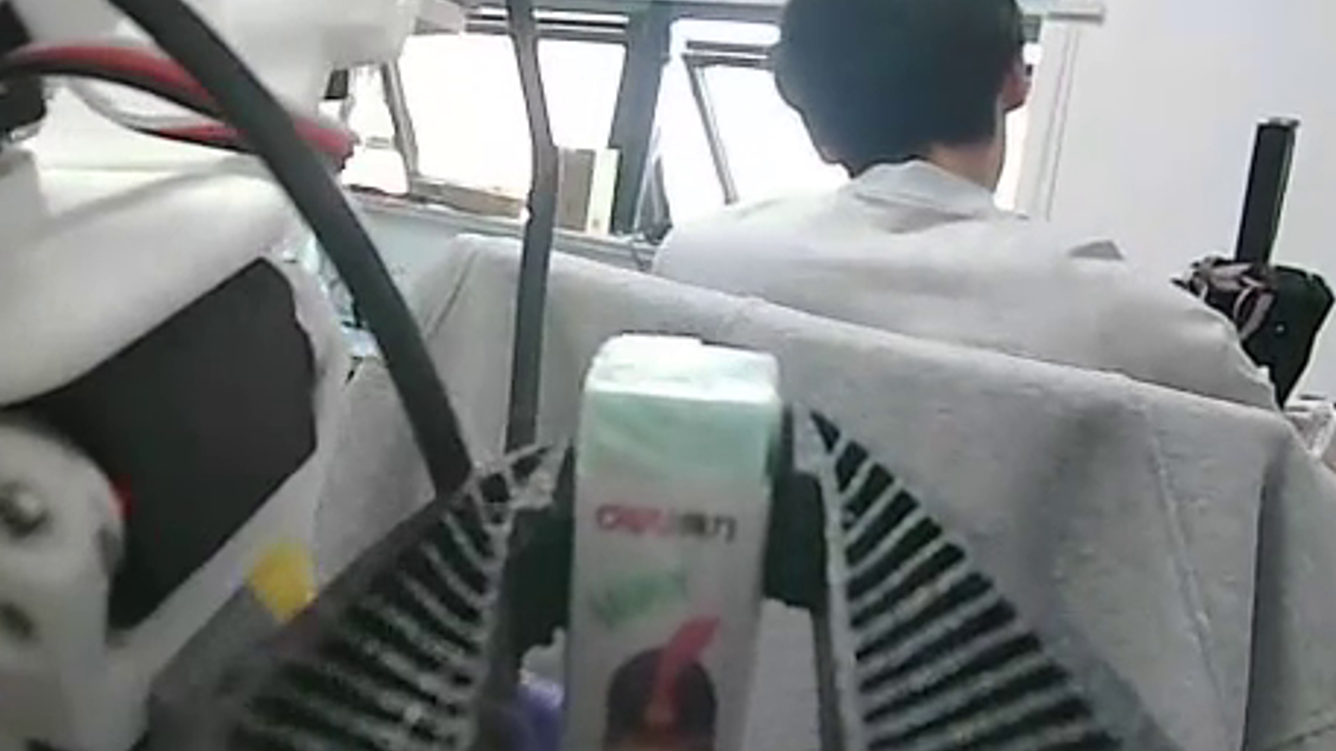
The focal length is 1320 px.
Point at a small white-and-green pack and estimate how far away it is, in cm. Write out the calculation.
Location: (670, 623)
Edge pixels: (568, 635), (754, 647)
Span in the image = sqrt((754 - 568)^2 + (647 - 635)^2) = 186 px
Actual span ≈ 1.8 cm
Distance = focal length * actual span / span in the image = 1320 * 1.8 / 186 = 12.8 cm
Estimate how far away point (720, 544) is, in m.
0.123
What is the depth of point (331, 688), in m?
0.092
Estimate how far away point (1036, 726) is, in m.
0.089
